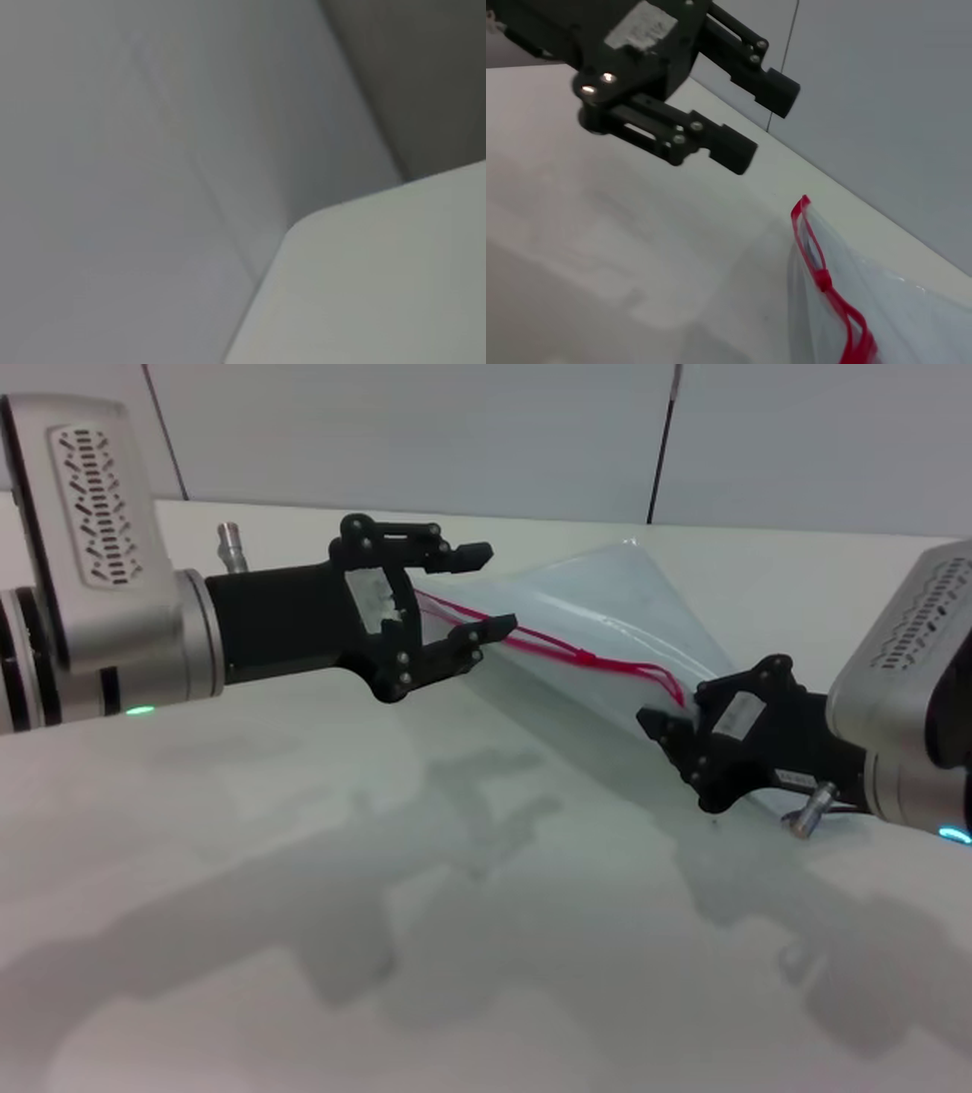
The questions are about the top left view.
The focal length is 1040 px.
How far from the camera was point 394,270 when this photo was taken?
718mm

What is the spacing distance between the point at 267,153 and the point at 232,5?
12.2 centimetres

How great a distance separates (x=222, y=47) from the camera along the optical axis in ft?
2.635

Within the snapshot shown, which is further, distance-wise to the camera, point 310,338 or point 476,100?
point 476,100

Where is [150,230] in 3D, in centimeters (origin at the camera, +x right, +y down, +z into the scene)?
(-5.9, 3.1, 66.7)

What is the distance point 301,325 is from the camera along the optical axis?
2.336ft

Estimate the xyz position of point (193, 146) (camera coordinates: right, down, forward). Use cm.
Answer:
(-3.5, -2.5, 73.5)

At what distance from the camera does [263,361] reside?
696 millimetres

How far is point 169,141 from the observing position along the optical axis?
2.327 ft

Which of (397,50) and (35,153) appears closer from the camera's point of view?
(35,153)

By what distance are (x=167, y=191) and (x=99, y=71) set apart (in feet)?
0.315

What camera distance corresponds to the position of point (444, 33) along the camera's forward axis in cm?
97.7

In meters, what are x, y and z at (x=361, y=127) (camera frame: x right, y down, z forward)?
(0.113, -0.052, 1.012)

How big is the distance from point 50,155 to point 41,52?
63mm

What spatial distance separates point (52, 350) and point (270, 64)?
381mm

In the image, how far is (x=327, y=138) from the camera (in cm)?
93.8

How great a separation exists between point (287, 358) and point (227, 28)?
27.0 centimetres

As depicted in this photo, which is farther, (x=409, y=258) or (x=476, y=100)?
(x=476, y=100)

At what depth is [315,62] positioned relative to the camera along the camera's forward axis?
0.950 metres

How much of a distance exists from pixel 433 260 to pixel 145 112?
21.4cm

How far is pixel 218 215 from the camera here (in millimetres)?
747
